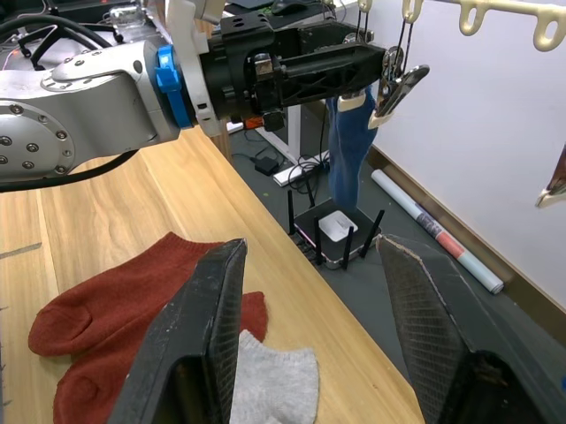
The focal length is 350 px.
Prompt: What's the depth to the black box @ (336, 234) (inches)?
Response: 43.3

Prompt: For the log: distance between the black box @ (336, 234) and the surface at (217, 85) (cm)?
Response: 93.5

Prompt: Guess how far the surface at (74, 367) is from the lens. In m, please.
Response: 0.289

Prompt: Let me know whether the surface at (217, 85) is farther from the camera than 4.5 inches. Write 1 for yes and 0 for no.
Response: 1

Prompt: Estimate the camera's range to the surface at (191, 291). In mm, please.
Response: 72

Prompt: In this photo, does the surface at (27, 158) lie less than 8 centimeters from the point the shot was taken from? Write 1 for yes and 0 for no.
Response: 0

